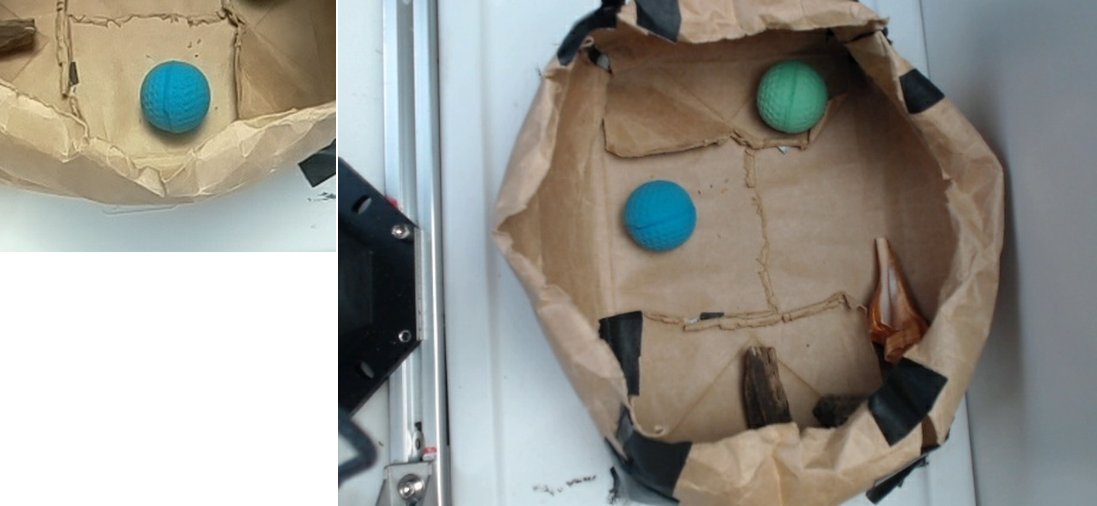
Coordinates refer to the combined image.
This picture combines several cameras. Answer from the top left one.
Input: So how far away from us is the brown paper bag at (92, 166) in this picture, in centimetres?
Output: 16.6
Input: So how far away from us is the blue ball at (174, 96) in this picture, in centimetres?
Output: 26.2
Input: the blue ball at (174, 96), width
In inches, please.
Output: 1.5
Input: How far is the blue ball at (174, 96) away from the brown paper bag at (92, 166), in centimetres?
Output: 11.5
